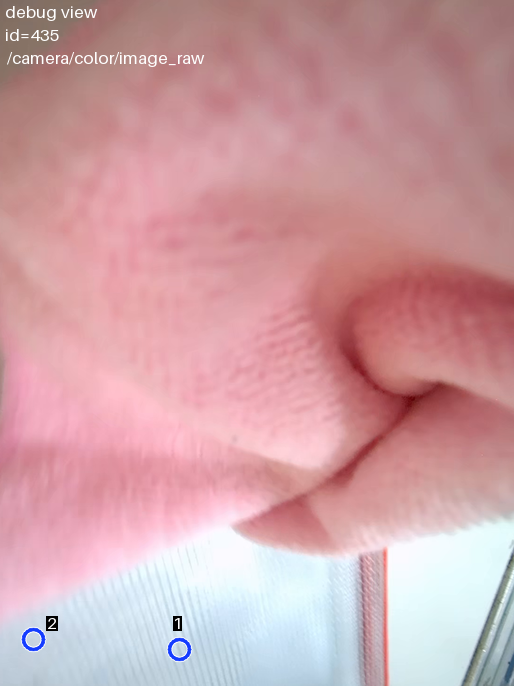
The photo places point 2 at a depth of 8 centimetres.
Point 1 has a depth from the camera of 10 centimetres.
